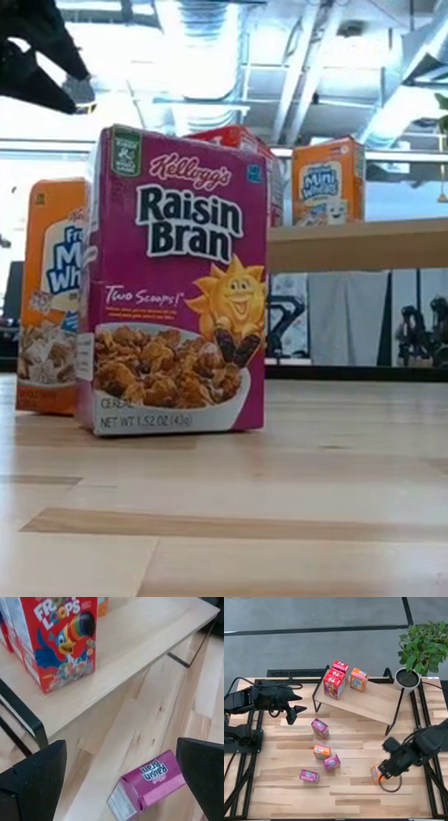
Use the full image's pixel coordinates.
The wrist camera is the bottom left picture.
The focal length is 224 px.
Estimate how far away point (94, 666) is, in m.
0.284
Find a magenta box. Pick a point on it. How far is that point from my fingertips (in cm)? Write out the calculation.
Where the fingertips would meet: at (120, 749), depth ≈ 11.0 cm
Magenta box: at (146, 786), depth ≈ 23.9 cm
Forward = object depth - fingertip depth = 23.9 - 11.0 = 12.9 cm
Right of the fingertips ≈ 3.9 cm
Down from the fingertips ≈ 6.3 cm
Distance = sqrt(forward^2 + right^2 + down^2) = sqrt(12.9^2 + 3.9^2 + 6.3^2) = 14.9 cm
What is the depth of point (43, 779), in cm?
7.7
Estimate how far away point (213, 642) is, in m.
0.612
